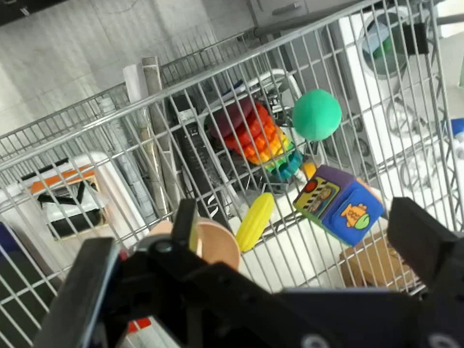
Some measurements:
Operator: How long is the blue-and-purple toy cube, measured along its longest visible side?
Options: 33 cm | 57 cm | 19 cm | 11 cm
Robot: 11 cm
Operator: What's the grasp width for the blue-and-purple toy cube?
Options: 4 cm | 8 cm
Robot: 8 cm
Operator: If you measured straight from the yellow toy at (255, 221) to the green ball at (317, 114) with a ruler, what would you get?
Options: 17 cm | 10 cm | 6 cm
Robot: 17 cm
